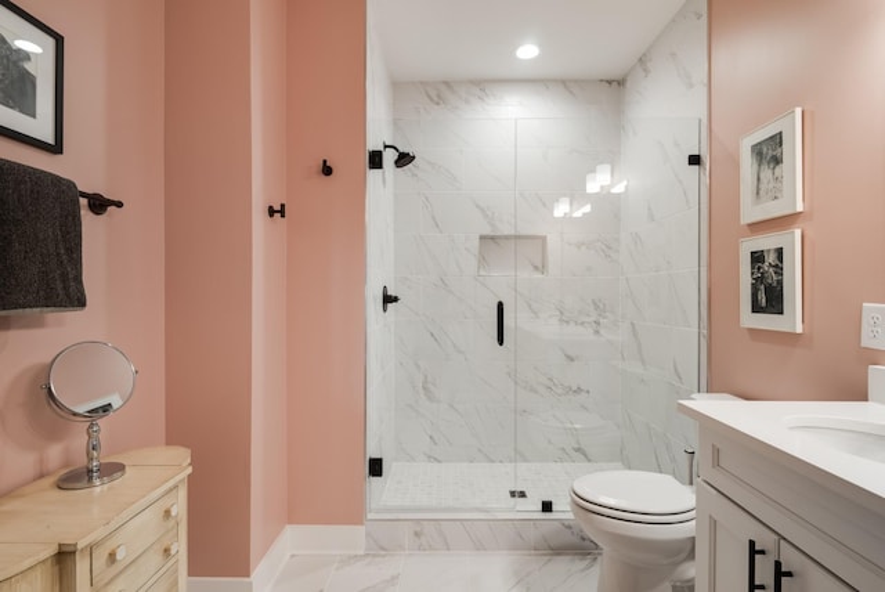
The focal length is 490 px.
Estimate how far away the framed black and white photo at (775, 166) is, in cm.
164.4
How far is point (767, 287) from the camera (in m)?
1.651
